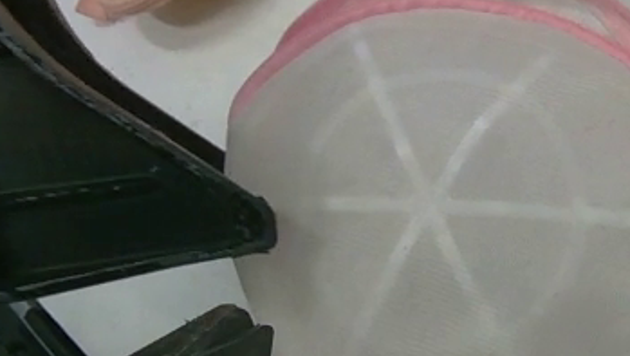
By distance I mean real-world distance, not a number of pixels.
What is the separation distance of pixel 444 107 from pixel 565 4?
5.6 centimetres

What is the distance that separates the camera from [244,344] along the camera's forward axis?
5.60 inches

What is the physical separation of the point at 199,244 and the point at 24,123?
0.175 feet

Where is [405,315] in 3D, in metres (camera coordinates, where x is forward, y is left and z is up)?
(0.234, -0.027, -0.041)

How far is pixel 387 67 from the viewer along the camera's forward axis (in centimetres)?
25.0

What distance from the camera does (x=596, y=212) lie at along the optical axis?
21.3cm

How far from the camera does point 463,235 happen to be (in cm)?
22.6

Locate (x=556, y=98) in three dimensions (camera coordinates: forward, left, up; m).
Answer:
(0.226, -0.072, 0.024)

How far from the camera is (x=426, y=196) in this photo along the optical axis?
0.232m

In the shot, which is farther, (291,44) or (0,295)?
(291,44)

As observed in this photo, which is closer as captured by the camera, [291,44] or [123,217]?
[123,217]

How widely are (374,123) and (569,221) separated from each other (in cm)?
6.8

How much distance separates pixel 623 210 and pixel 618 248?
11 mm

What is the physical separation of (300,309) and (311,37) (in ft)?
0.296

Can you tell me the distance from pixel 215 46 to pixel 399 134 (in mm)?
241

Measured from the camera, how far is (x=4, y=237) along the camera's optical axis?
8.53 inches

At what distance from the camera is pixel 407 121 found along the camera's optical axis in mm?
241

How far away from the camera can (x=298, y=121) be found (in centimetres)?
25.9

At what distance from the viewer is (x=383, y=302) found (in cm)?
23.7

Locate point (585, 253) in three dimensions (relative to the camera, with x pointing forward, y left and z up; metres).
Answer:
(0.213, -0.077, -0.021)
